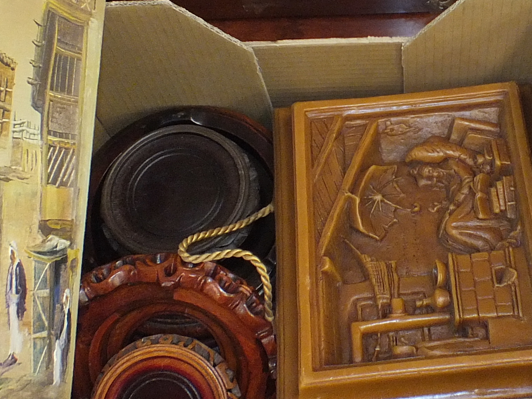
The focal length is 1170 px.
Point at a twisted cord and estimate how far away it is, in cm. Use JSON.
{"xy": [233, 253], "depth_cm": 76.1}
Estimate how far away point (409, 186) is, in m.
0.78
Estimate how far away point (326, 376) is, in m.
0.69
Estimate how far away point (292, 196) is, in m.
0.77
